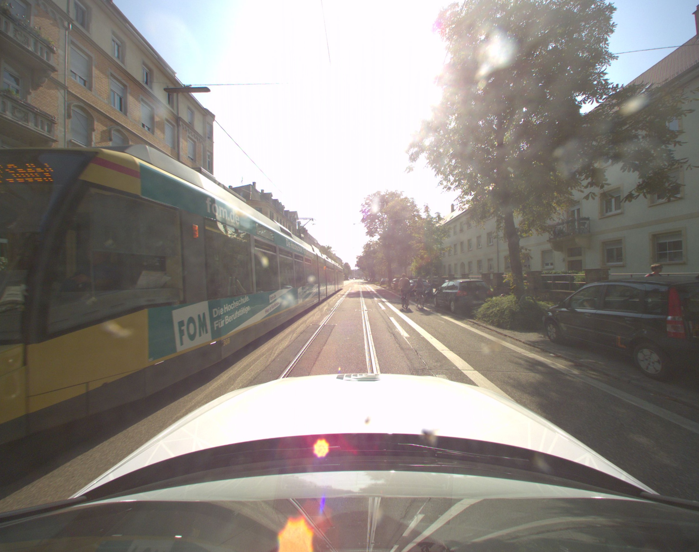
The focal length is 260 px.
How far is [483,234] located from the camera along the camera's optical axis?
3160cm

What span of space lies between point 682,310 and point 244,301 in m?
7.03

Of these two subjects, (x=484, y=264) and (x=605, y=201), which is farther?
(x=484, y=264)

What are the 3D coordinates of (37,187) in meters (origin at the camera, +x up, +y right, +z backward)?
(1.06, -3.94, -3.25)

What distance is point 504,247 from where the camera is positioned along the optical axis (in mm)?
27246

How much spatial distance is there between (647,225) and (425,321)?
46.7 ft

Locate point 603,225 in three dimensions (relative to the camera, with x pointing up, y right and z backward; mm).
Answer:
(2972, 15380, -16116)

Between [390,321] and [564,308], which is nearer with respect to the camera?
[564,308]

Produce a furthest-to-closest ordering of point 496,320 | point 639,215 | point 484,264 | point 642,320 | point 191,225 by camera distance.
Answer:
point 484,264, point 639,215, point 496,320, point 642,320, point 191,225

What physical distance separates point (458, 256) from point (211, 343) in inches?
1578

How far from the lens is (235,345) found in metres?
4.70

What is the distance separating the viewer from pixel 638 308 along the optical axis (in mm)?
4183

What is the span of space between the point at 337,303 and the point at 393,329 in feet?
29.5

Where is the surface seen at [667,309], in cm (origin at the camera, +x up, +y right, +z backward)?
(-50, 456, -381)

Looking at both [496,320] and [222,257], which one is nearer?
[222,257]

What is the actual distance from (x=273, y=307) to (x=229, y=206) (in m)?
2.82

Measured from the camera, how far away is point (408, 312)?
39.3 feet

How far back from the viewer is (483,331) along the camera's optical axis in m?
7.93

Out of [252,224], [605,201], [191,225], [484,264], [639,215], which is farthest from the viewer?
[484,264]

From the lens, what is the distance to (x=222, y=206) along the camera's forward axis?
4572 mm

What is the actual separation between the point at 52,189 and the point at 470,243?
38018 mm

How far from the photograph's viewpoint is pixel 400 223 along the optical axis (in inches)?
1090

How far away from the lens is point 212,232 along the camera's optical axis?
4260 millimetres
